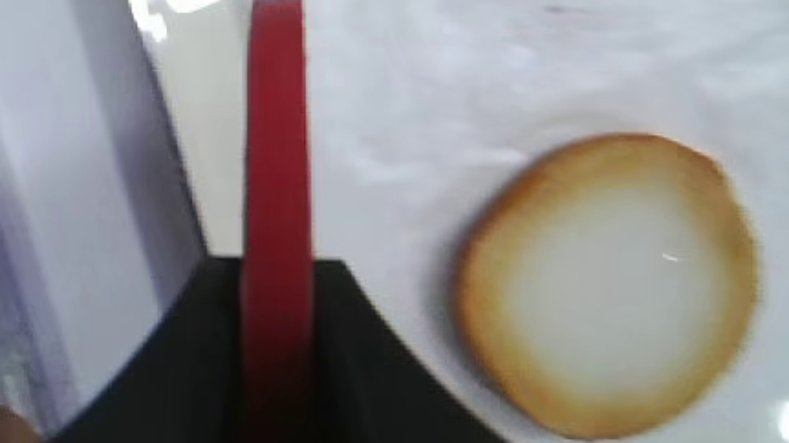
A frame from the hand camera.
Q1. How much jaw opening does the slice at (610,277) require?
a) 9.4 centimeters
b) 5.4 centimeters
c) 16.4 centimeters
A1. a)

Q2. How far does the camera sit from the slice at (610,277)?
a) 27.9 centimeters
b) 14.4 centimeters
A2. a)

